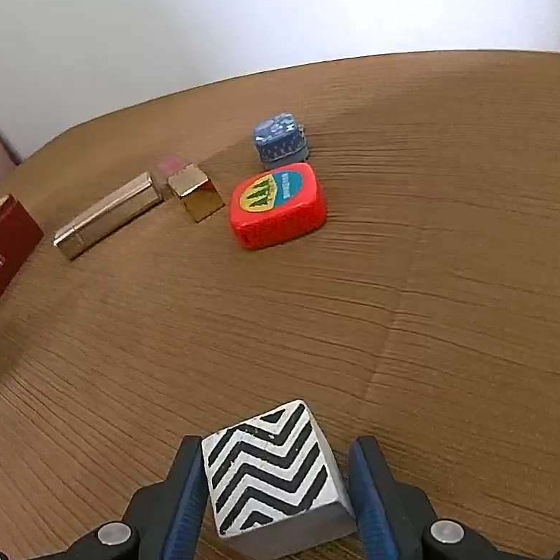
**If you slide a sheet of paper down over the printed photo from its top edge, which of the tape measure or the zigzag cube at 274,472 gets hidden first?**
the tape measure

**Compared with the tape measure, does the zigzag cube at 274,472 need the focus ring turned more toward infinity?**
no

